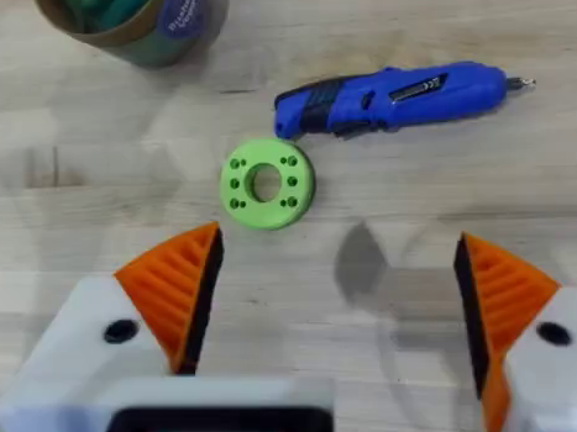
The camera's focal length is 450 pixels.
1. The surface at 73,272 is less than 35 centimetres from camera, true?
No.
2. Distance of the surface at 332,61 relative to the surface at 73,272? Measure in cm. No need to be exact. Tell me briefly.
Estimated: 35 centimetres.
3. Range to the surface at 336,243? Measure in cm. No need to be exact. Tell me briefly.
Approximately 42 centimetres.
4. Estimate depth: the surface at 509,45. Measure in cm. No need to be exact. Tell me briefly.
Somewhere near 39 centimetres.
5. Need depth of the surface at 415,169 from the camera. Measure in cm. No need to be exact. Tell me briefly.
Roughly 41 centimetres.
